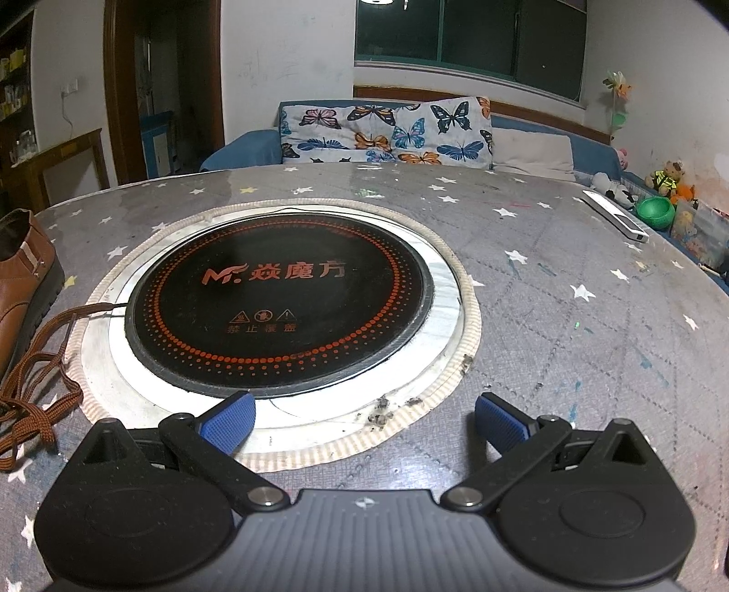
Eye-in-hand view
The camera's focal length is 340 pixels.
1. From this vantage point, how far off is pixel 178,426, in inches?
3.0 inches
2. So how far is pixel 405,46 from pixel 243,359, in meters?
2.775 meters
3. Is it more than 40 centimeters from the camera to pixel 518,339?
No
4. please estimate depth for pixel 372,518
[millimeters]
49 millimeters
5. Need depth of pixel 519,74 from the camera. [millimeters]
2068 millimeters
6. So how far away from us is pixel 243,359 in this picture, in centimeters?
18.2 centimeters
